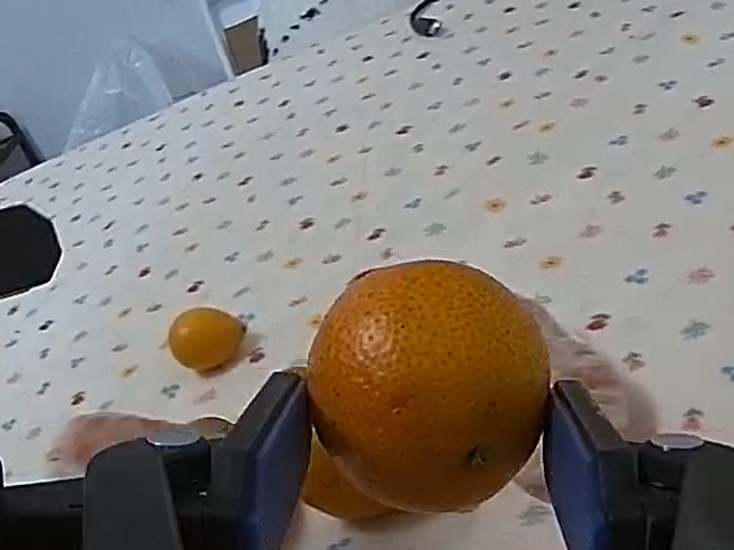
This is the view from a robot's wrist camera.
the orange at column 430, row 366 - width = 3.2 cm.
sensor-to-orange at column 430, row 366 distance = 12.1 cm.
